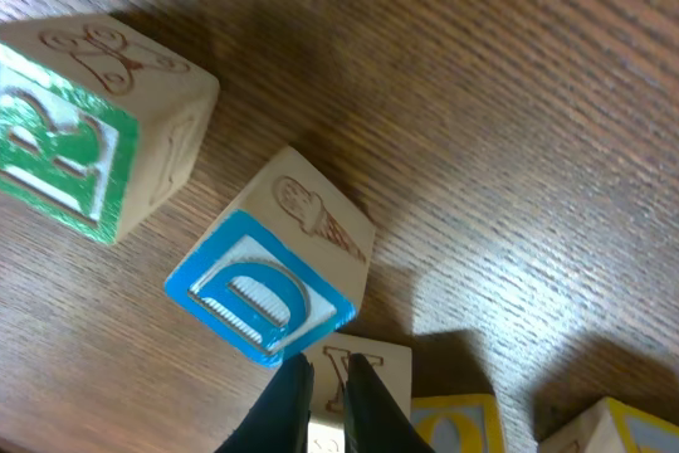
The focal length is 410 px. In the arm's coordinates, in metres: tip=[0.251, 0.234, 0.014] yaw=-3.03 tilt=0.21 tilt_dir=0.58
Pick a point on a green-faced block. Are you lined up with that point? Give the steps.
Green-faced block: pixel (92, 102)
Spot straight below the gripper: (341, 303)
Error right in the picture ≈ -0.036 m
Error up in the picture ≈ 0.061 m
Picture right, in the arm's axes = (cos(yaw), sin(yaw)) = (cos(-3.03), sin(-3.03)) = (-0.994, -0.111)
Picture up, in the arm's axes = (-sin(yaw), cos(yaw)) = (0.111, -0.994)
Move = error right × picture right + error up × picture up = -0.036 × (-0.994, -0.111) + 0.061 × (0.111, -0.994) = (0.043, -0.057) m
Target = tip + move = (0.251, 0.234) + (0.043, -0.057) = (0.294, 0.177) m
Length of the move = √(0.043² + (-0.057)²) = 0.071 m
Lined up (within 0.02 m)? 0.071 ≥ 0.02, so no
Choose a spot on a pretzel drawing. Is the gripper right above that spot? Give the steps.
Pretzel drawing: pixel (111, 57)
Spot straight below the gripper: (341, 303)
Error right in the picture ≈ -0.041 m
Error up in the picture ≈ 0.067 m
Picture right, in the arm's axes = (cos(yaw), sin(yaw)) = (cos(-3.03), sin(-3.03)) = (-0.994, -0.111)
Picture up, in the arm's axes = (-sin(yaw), cos(yaw)) = (0.111, -0.994)
Move = error right × picture right + error up × picture up = -0.041 × (-0.994, -0.111) + 0.067 × (0.111, -0.994) = (0.048, -0.062) m
Target = tip + move = (0.251, 0.234) + (0.048, -0.062) = (0.299, 0.172) m
Length of the move = √(0.048² + (-0.062)²) = 0.078 m
Lined up (within 0.02 m)? 0.078 ≥ 0.02, so no
